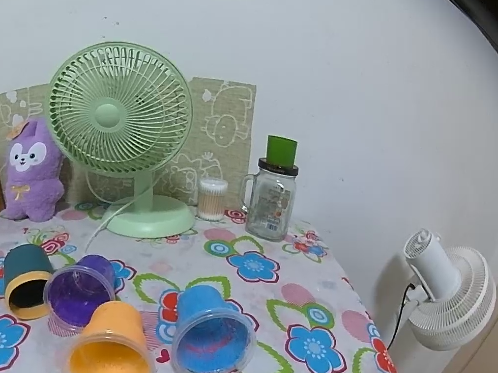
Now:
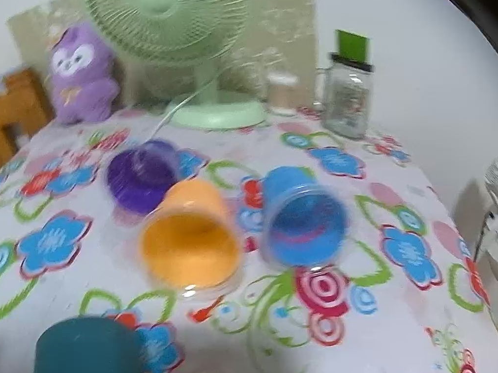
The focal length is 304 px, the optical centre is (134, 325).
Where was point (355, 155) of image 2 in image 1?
[272, 258]
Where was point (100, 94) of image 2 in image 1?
[47, 194]
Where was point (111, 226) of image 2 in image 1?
[46, 333]
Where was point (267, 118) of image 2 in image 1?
[194, 225]
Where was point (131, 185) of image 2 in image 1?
[66, 295]
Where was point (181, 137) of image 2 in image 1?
[114, 246]
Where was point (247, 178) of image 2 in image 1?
[167, 291]
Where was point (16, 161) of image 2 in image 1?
out of view
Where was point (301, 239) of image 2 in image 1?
[209, 349]
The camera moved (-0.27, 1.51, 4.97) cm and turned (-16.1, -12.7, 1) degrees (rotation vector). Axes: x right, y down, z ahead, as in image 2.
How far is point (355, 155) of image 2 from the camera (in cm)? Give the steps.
Same point in image 1: (272, 258)
Lens distortion: too large to triangulate
Depth by eye ≈ 29.4 cm
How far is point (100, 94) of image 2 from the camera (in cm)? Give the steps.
Same point in image 1: (47, 194)
Lens distortion: too large to triangulate
Depth by eye ≈ 42.9 cm
